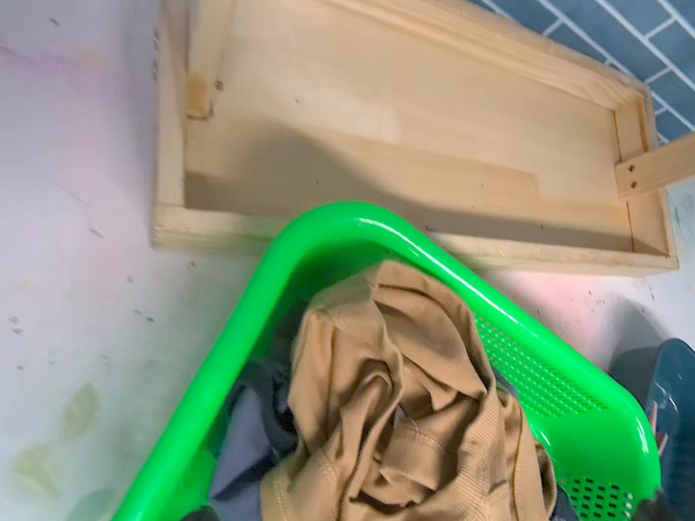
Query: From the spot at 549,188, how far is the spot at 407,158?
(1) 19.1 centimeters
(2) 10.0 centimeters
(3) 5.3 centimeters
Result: (1) 19.1 centimeters
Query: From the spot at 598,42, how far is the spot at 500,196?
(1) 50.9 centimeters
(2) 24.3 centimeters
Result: (2) 24.3 centimeters
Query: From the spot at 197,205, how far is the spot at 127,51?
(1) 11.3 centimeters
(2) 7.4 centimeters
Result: (1) 11.3 centimeters
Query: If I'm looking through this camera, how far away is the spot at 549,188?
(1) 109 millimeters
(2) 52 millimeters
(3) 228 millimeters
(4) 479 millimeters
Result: (4) 479 millimeters
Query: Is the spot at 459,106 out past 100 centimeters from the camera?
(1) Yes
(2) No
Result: (2) No
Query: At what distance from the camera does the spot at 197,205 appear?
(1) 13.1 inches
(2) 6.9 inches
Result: (1) 13.1 inches
